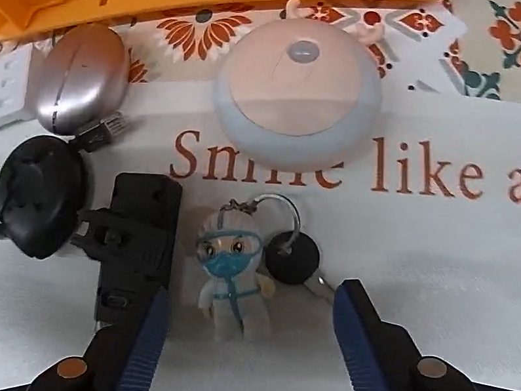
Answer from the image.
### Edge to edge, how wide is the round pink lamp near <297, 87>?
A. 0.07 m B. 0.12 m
A

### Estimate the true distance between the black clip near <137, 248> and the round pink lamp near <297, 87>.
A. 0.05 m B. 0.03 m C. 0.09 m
C

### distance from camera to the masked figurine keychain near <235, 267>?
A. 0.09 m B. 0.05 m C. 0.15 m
C

